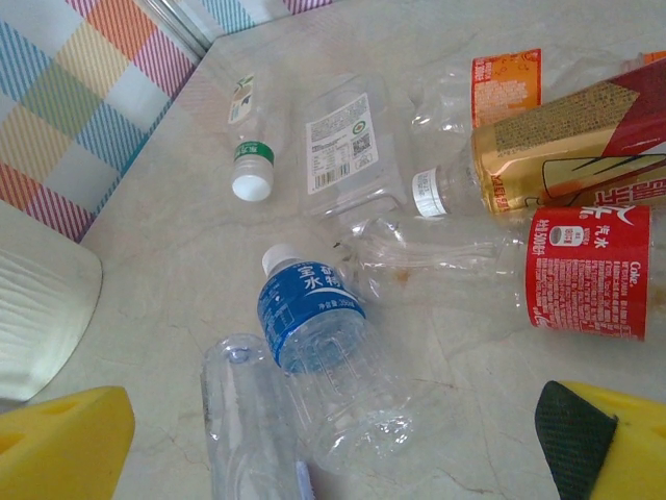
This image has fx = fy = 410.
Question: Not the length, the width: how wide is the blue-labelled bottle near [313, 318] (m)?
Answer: 0.069 metres

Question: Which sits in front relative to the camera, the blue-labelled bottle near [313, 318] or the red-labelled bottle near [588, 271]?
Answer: The red-labelled bottle

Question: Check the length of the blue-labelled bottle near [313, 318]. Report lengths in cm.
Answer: 15.1 centimetres

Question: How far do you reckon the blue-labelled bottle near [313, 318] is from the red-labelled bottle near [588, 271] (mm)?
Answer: 142 millimetres

